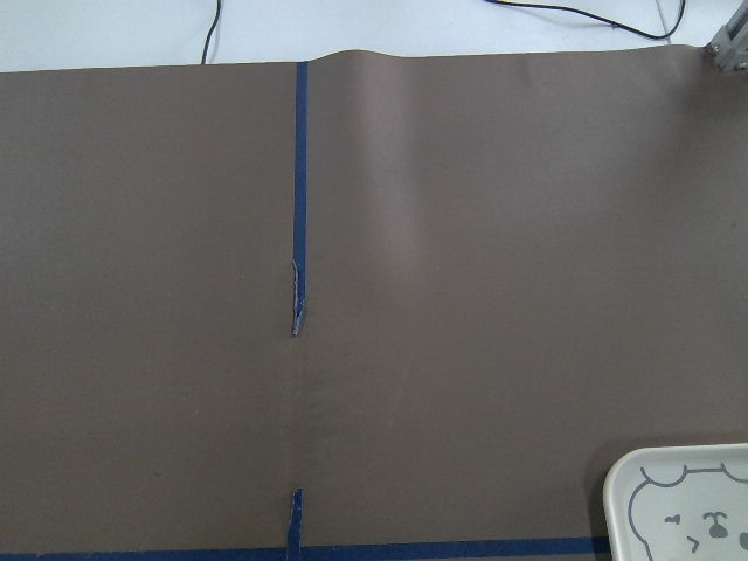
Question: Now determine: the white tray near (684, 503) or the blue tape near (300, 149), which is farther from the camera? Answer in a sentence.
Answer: In terms of distance to the camera, between the white tray near (684, 503) and the blue tape near (300, 149) the larger belongs to the blue tape.

